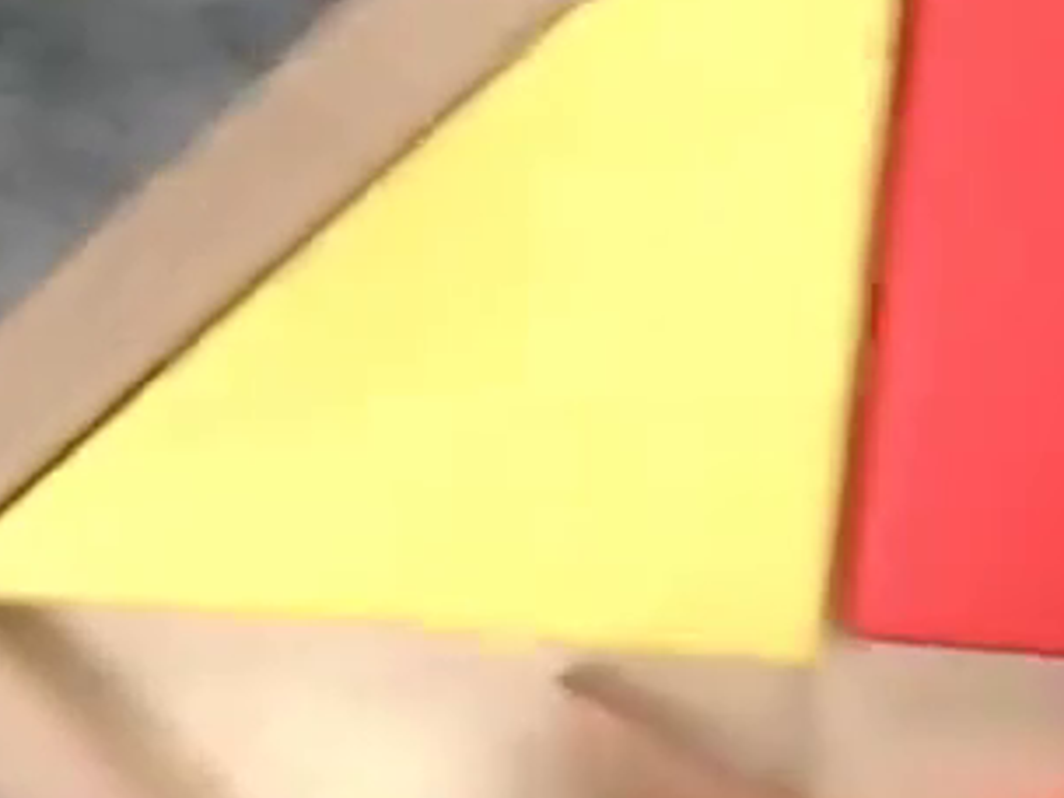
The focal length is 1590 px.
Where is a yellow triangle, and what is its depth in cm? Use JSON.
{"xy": [530, 400], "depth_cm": 12.1}
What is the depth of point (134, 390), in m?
0.12
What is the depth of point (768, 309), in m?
0.12
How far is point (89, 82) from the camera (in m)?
0.13
